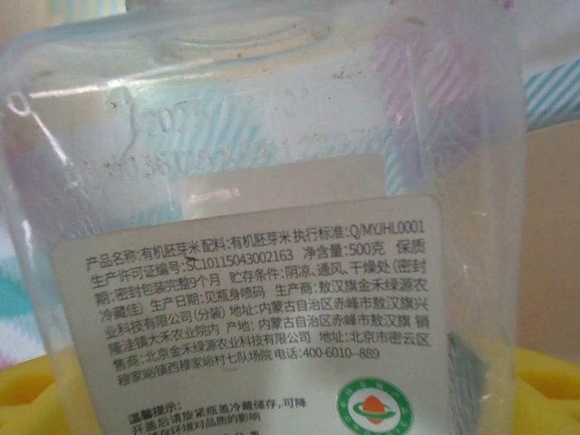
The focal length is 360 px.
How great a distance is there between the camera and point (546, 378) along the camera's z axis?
0.065 m

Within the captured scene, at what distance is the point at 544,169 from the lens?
0.929 ft

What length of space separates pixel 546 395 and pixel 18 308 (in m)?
0.550

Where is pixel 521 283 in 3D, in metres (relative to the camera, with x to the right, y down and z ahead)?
(0.170, 0.046, 0.254)

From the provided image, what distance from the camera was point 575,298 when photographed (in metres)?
0.240

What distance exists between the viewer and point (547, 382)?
0.210 feet

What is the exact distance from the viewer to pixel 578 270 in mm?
224

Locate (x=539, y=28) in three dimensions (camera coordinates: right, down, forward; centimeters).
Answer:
(15.8, -11.8, 21.9)

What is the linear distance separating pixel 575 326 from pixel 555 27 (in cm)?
20.4

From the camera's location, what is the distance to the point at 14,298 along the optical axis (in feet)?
1.421

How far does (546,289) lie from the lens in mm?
247

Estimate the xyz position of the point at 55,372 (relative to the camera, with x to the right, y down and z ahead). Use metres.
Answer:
(-0.045, 0.030, 0.069)

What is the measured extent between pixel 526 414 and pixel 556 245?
0.695ft

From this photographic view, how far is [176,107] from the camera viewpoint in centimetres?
12.5

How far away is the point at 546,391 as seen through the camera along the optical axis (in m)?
0.063
